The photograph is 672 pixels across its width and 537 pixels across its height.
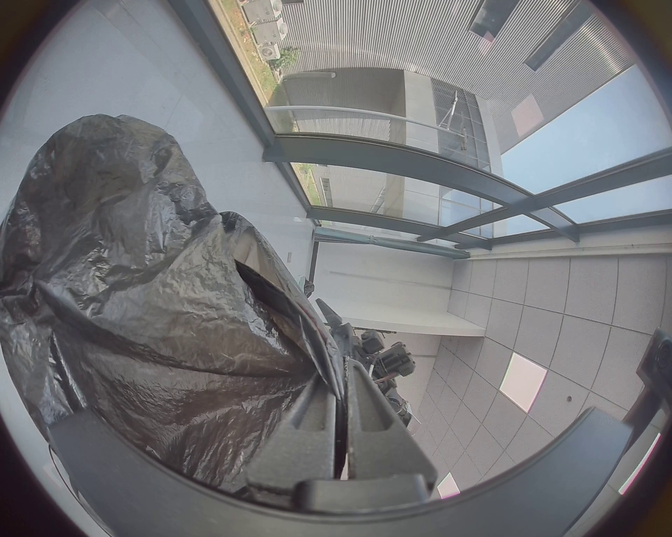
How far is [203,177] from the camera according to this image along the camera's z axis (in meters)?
0.545

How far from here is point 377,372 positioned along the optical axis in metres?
0.325
